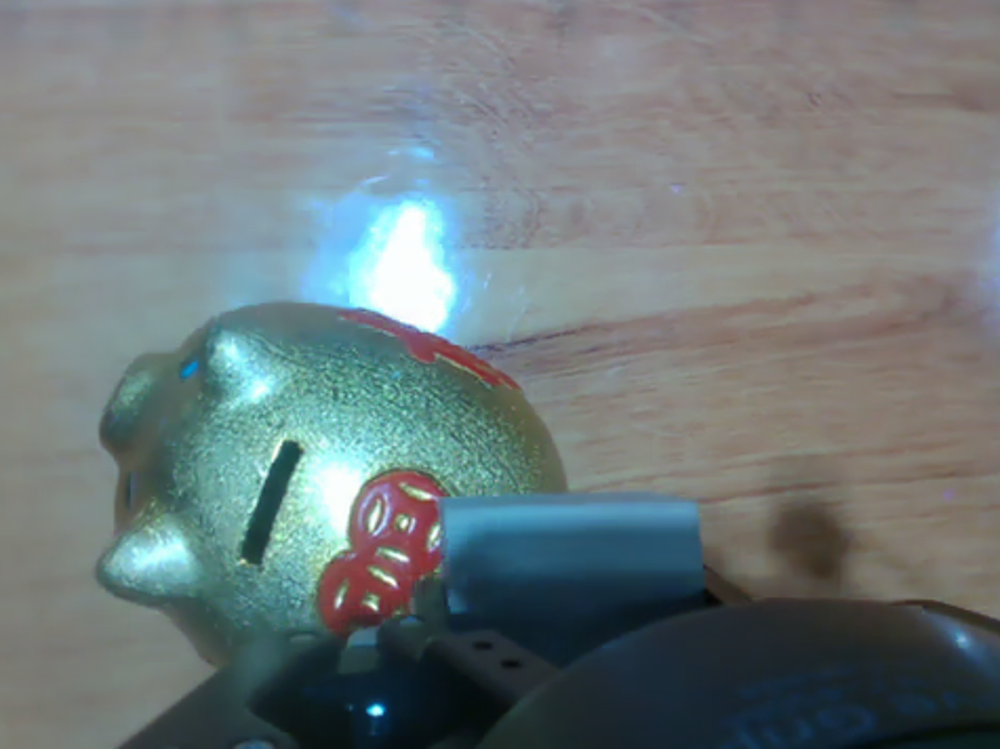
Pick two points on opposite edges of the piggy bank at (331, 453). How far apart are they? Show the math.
Real span ≈ 13.5 cm
Edges: (97, 577), (492, 369)
Span in pixels = √((492 - 97)² + (577 - 369)²) = 446 px
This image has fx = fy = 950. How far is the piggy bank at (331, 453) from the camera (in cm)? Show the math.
Depth = focal length × real span / span in pixels = 950 × 13.5 / 446 = 28.8 cm
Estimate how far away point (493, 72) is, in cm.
39.1
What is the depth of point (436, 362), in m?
0.292
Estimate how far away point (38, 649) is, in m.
0.389
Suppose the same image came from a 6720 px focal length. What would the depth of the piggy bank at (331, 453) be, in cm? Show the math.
Depth = focal length × real span / span in pixels = 6720 × 13.5 / 446 = 203.4 cm
